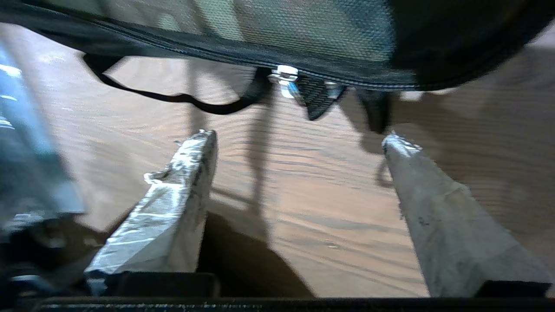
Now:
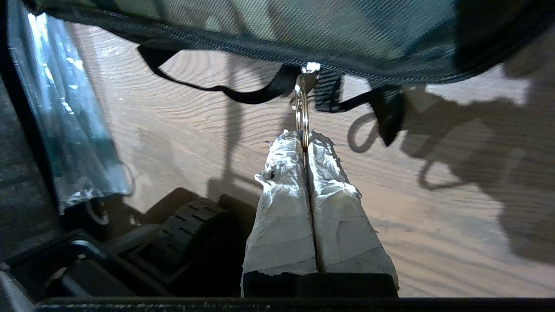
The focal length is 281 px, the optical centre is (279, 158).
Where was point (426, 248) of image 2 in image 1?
[401, 246]
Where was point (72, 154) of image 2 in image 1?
[10, 174]
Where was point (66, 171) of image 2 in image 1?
[3, 194]
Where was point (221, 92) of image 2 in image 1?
[183, 99]
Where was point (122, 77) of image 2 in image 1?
[67, 85]
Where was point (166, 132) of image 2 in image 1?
[123, 144]
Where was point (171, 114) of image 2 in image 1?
[128, 124]
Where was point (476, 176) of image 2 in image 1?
[445, 174]
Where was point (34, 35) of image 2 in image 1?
out of view
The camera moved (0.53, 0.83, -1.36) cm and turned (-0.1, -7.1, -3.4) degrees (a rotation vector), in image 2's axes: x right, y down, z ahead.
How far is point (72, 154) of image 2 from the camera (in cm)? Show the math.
Match in image 1: (10, 174)
Lens distortion: small
With the camera's turn undone = (10, 174) rotated by (0.1, 7.1, 3.4) degrees = (70, 159)
Disparity in y = 159 - 154 = 5 px, too small to triangulate
Depth by eye ≈ 56.5 cm
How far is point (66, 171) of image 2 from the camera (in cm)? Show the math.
Match in image 1: (3, 194)
Lens distortion: small
With the camera's turn undone = (3, 194) rotated by (0.1, 7.1, 3.4) degrees = (63, 176)
Disparity in y = 176 - 171 = 5 px, too small to triangulate
Depth by eye ≈ 58.2 cm
